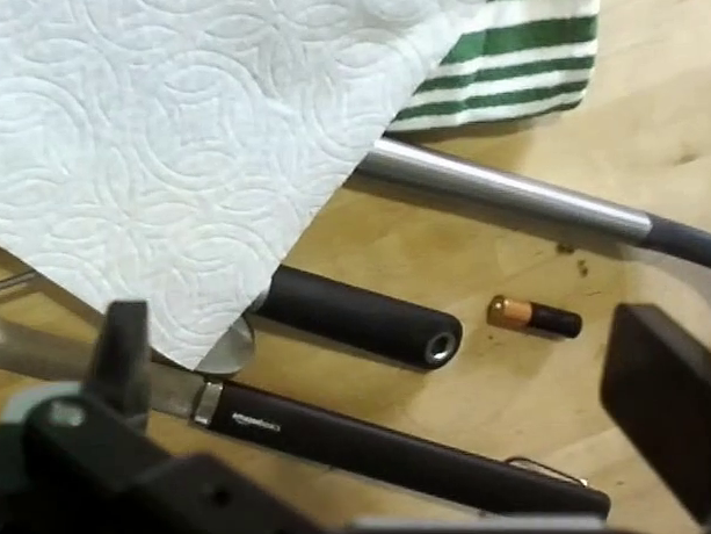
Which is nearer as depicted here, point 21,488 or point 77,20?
point 21,488

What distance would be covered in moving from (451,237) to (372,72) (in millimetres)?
109

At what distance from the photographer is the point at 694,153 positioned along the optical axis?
1.549ft

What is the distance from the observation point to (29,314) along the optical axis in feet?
1.262

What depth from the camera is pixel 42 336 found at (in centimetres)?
38.9

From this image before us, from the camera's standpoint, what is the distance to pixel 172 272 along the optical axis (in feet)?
1.207

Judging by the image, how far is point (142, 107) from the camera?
34.0 centimetres

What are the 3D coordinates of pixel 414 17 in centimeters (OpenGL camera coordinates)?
(2.4, 10.6, -36.9)

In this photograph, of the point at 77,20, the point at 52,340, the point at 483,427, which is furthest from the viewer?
the point at 483,427

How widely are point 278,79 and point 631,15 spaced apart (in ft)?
0.604

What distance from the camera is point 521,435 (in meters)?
0.505

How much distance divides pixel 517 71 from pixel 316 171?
0.348 ft

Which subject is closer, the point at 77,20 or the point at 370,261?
the point at 77,20

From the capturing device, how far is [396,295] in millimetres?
448

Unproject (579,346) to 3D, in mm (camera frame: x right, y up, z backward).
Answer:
(120, -43, -497)

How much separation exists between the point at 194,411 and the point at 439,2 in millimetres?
224

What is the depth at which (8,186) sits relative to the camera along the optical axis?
0.326 metres

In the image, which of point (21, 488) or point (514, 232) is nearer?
point (21, 488)

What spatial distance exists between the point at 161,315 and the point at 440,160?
149mm

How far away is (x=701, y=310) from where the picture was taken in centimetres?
51.6

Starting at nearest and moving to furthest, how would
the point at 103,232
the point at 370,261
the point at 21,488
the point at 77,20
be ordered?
the point at 21,488
the point at 77,20
the point at 103,232
the point at 370,261

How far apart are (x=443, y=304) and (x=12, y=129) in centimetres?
23.9

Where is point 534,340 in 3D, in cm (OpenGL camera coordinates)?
(9.4, -4.0, -48.6)
